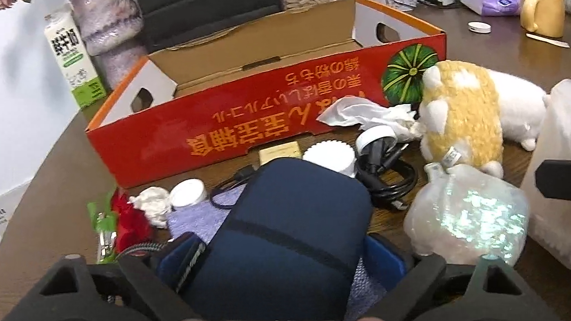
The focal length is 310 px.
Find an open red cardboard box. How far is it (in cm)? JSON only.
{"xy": [245, 130], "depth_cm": 25.3}
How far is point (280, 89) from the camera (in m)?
0.235
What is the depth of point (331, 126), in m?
0.264
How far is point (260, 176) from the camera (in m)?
0.173
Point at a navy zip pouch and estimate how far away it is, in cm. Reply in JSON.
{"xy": [285, 232], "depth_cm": 13.9}
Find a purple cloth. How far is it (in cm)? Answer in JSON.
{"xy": [200, 220], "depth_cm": 20.0}
